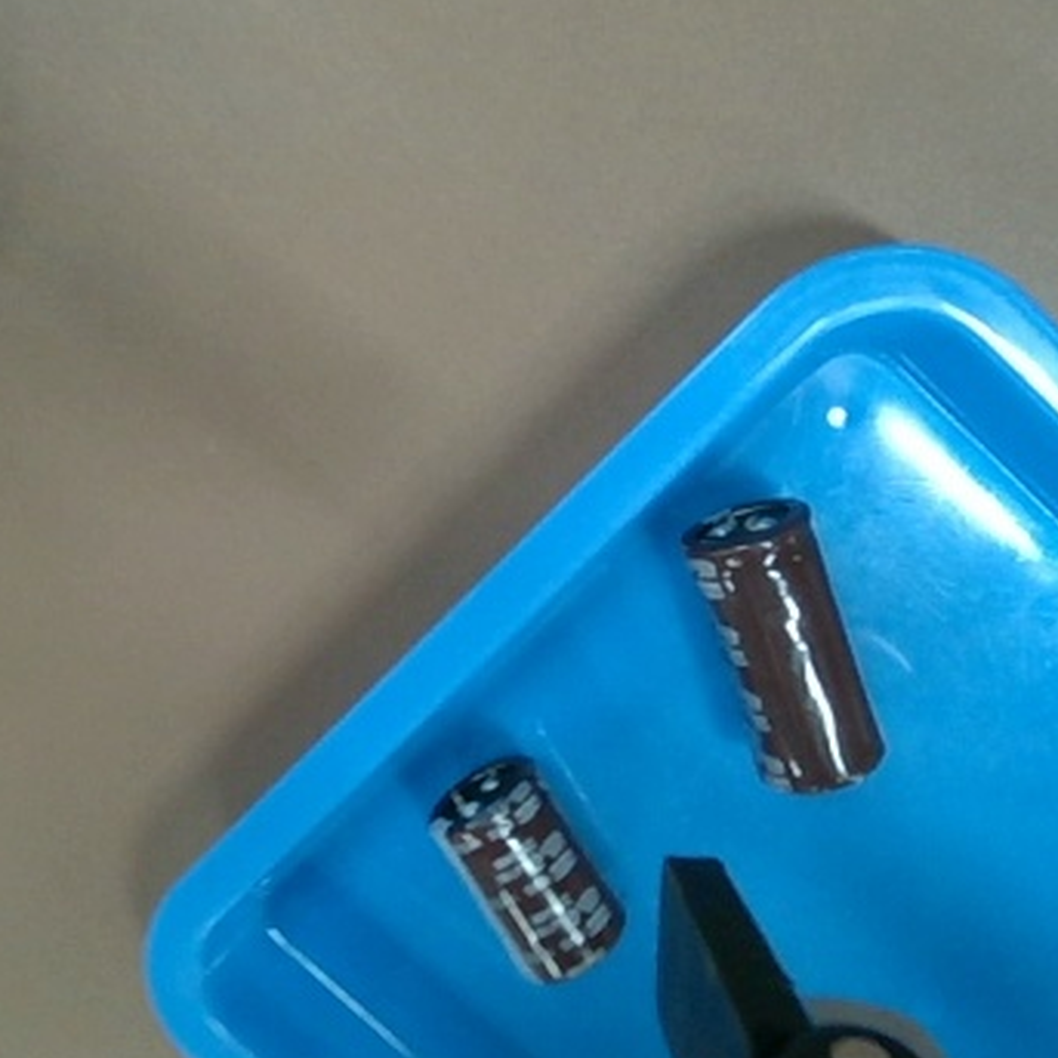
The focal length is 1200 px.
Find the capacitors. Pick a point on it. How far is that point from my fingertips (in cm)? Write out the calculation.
Where the fingertips would meet: pixel (308, 922), depth ≈ 16.4 cm
Capacitors: pixel (535, 868), depth ≈ 27.7 cm
Forward = object depth - fingertip depth = 27.7 - 16.4 = 11.3 cm
Right of the fingertips ≈ 4.6 cm
Down from the fingertips ≈ 3.0 cm
Distance = √(forward² + right² + down²) = √(11.3² + 4.6² + 3.0²) = 12.6 cm
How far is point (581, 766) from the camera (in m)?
0.301
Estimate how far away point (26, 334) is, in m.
0.297
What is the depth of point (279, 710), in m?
0.311
